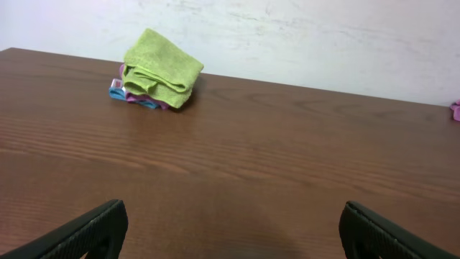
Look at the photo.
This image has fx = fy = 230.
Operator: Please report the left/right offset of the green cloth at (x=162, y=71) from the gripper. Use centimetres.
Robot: Roughly 12.1 cm left for the green cloth.
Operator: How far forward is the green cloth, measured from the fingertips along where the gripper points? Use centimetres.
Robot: 33.8 cm in the pointing direction.
